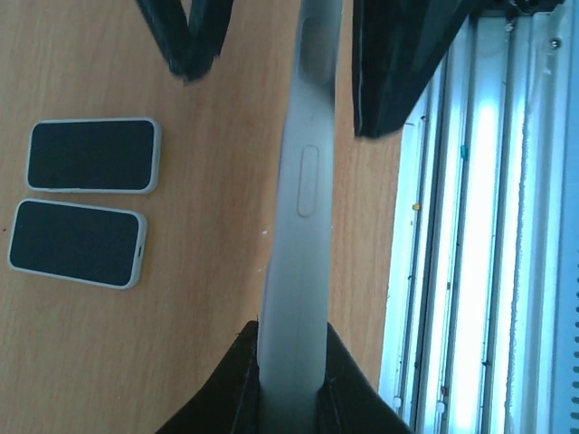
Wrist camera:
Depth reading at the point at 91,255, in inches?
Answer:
Looks like 13.6 inches.
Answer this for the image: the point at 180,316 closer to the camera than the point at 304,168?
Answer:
nope
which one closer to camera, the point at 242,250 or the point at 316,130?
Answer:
The nearer one is the point at 316,130.
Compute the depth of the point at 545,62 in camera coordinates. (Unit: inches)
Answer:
Roughly 11.3 inches.
